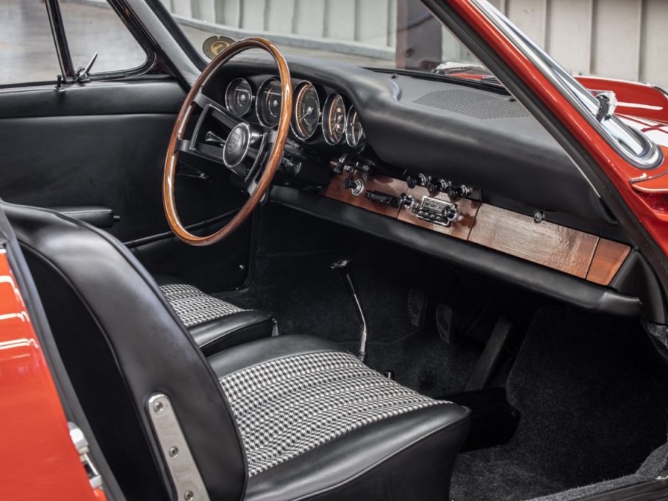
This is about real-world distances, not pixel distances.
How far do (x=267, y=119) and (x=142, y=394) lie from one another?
1.55m

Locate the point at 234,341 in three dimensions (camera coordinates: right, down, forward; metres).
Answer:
(-0.27, 0.25, 2.20)

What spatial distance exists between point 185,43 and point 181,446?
199 centimetres

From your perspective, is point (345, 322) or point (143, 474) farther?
point (345, 322)

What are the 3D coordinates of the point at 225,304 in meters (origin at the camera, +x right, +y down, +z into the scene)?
(-0.32, 0.16, 2.42)

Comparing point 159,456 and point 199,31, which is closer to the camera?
point 159,456

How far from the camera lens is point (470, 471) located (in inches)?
88.6

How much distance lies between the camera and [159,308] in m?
1.19

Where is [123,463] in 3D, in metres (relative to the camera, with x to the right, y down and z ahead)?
(-0.32, 0.33, 1.25)

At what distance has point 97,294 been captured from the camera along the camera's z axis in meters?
1.13

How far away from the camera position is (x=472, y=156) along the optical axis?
1974mm

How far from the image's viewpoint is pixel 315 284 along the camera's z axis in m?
2.97

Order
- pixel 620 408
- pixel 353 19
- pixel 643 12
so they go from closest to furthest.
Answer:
pixel 620 408 < pixel 353 19 < pixel 643 12

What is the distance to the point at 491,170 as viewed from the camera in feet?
6.37

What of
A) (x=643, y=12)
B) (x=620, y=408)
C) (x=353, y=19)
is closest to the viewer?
(x=620, y=408)

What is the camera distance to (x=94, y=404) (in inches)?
48.3

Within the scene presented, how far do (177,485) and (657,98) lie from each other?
7.37ft

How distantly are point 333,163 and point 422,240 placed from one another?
0.45 meters

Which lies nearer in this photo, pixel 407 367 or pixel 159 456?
pixel 159 456

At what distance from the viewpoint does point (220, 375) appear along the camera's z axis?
1910mm

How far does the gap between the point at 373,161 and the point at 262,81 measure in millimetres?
472

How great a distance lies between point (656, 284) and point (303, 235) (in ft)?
5.05

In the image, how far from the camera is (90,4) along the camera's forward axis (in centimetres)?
277
